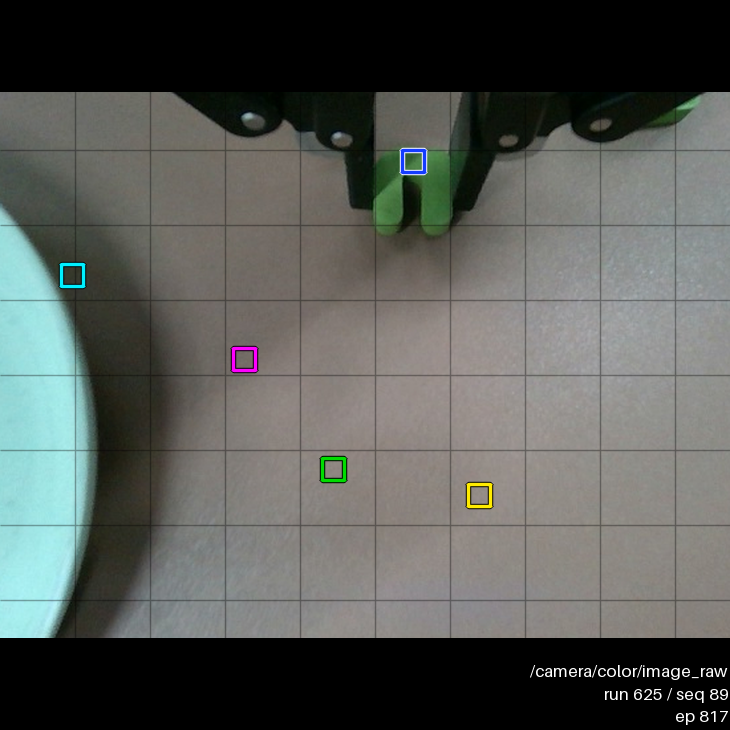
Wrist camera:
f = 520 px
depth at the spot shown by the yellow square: 14.7 centimeters
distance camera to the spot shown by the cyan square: 15.8 centimeters
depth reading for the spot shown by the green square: 14.9 centimeters
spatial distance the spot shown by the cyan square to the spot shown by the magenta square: 5.9 centimeters
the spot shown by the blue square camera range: 15.0 centimeters
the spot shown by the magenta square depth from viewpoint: 15.4 centimeters
